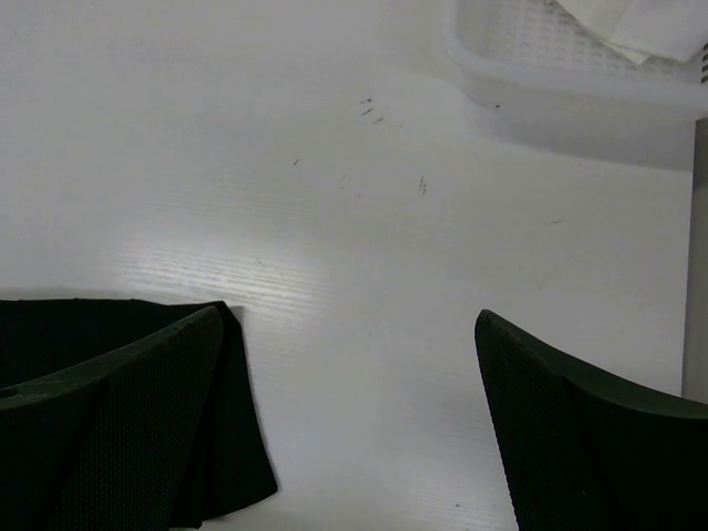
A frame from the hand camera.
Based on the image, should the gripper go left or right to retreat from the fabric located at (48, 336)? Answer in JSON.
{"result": "right"}
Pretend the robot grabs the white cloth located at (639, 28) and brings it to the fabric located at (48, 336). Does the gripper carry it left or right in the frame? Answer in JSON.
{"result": "left"}
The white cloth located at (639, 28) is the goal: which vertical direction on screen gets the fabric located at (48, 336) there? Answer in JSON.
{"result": "up"}
